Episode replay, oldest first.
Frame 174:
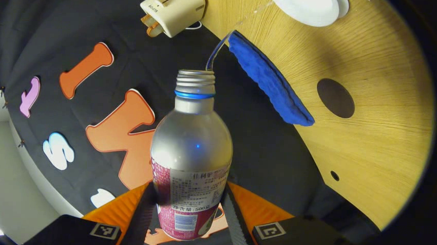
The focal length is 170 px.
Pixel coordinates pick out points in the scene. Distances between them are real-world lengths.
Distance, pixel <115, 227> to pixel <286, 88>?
408 millimeters.
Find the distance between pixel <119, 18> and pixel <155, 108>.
515 millimeters.
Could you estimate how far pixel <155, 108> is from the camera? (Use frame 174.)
456 millimeters.
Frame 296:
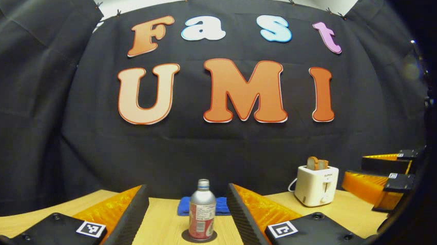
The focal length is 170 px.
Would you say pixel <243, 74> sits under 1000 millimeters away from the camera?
Yes.
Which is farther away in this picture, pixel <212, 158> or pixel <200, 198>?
Pixel <212, 158>.
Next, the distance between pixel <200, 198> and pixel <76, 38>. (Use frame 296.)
1025 millimeters.
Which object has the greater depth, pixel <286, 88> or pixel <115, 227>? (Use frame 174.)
Pixel <286, 88>.
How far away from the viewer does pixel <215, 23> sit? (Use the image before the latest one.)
410 millimeters.
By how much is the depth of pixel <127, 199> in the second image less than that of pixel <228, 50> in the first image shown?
386 millimeters.
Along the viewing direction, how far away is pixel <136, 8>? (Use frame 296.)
748 millimeters.
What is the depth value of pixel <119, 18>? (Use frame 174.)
475 millimeters.
